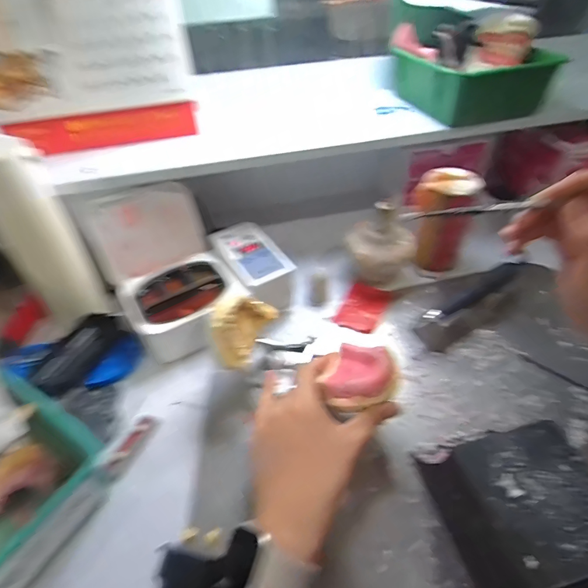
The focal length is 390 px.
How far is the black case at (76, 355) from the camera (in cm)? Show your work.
Endpoints: (114, 315), (47, 394)
True span ≈ 11.9 cm
Apparent span = √((114 − 47)² + (394 − 315)²) = 104 px
Distance from the camera = focal length × true span / apparent span = 390 × 11.9 / 104 = 44.6 cm
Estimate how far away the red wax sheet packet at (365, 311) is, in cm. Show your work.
Endpoints: (373, 286), (351, 329)
True span ≈ 6.2 cm
Apparent span = √((373 − 351)² + (329 − 286)²) = 48 px
Distance from the camera = focal length × true span / apparent span = 390 × 6.2 / 48 = 50.4 cm
